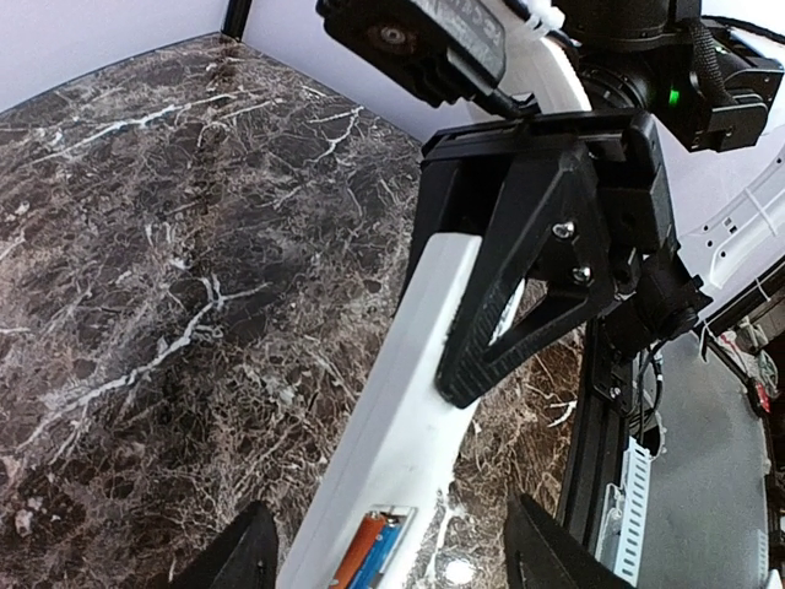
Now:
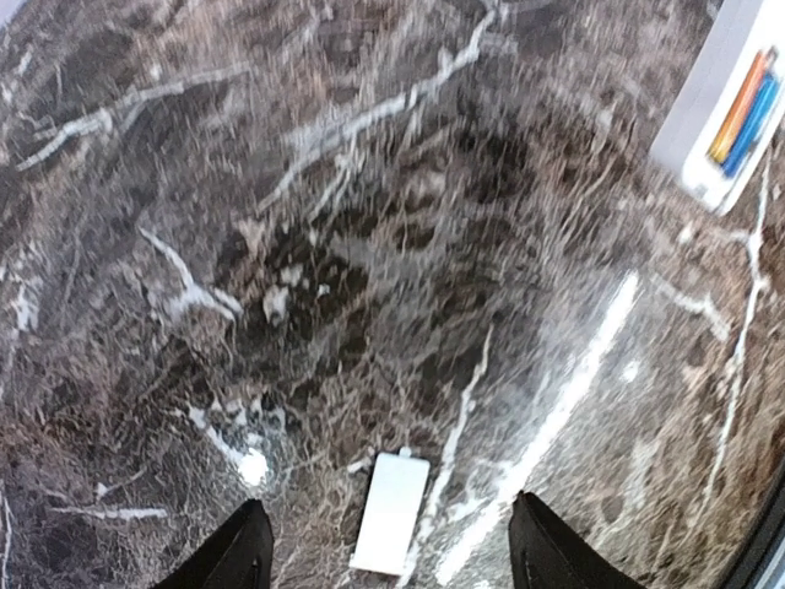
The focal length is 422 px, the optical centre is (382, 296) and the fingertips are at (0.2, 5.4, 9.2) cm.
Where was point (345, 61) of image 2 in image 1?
[91, 339]
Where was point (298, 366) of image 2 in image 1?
[37, 569]
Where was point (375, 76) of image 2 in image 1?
[109, 354]
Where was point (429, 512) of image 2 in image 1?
out of view
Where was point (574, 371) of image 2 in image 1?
out of view
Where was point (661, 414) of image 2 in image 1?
out of view
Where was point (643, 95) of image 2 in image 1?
[329, 370]
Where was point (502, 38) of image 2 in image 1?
[210, 330]
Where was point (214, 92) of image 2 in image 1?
[0, 345]
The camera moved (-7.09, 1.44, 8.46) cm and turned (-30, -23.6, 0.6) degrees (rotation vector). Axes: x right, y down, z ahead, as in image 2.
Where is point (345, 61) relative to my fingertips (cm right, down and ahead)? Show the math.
Same point in image 1: (91, 339)
Lens distortion: too large to triangulate
Depth ~ 20.2 cm
Right of the camera ~ -2.0 cm
Down from the camera ~ -12.6 cm
Offset = (right, down, depth) - fingertips = (-2.0, -12.6, 20.2) - (0.2, 5.4, 9.2) = (-2.2, -18.0, 11.0) cm
Would closing now pinch that exact spot? no
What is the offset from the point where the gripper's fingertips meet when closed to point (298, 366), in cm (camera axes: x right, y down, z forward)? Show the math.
Same point in image 1: (37, 569)
Lens distortion: too large to triangulate
Depth ~ 18.5 cm
Right of the camera = (x - centre x) * depth / focal length = (298 - 382) * 18.5 / 422 = -3.7 cm
Down from the camera = (y - centre y) * depth / focal length = (366 - 296) * 18.5 / 422 = 3.1 cm
Offset = (right, down, depth) - fingertips = (-3.7, 3.1, 18.5) - (0.2, 5.4, 9.2) = (-3.9, -2.3, 9.3) cm
Would closing now pinch that exact spot? no
